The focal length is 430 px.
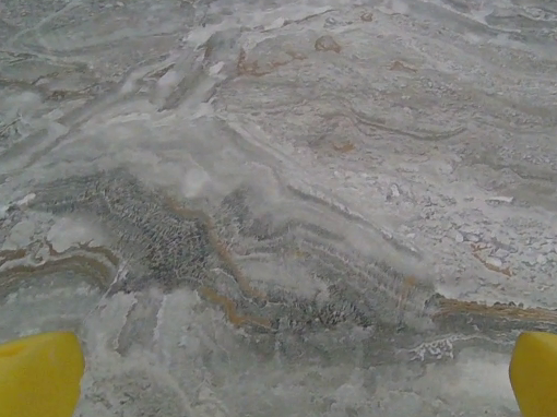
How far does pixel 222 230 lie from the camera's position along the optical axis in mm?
169

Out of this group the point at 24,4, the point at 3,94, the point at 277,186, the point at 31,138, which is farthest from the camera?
the point at 24,4

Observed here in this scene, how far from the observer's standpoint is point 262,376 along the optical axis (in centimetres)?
13.7

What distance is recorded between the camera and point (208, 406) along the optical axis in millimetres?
133

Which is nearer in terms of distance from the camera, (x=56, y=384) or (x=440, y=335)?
(x=56, y=384)

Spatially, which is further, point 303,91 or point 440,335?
point 303,91

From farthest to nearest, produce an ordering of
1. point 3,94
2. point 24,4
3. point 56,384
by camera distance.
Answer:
point 24,4
point 3,94
point 56,384

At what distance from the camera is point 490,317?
0.463 ft

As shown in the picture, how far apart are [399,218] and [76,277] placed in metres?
0.124

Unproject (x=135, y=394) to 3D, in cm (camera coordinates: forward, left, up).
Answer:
(13.7, 4.5, -5.9)

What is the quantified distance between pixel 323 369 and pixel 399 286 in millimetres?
39

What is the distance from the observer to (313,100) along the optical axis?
8.10 inches

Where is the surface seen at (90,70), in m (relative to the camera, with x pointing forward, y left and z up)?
(0.233, 0.103, 0.075)

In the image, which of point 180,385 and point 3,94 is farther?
point 3,94

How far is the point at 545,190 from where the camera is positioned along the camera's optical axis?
167 mm

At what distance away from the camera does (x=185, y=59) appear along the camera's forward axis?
232 mm

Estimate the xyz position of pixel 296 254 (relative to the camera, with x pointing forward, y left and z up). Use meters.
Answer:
(0.160, -0.007, -0.017)

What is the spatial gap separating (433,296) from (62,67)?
223 millimetres

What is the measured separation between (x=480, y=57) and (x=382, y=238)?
0.123 meters

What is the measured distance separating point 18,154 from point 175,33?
0.108 meters

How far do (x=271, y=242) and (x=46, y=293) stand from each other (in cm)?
8.5

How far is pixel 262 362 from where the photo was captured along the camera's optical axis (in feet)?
0.457

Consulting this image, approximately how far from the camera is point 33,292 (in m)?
0.160
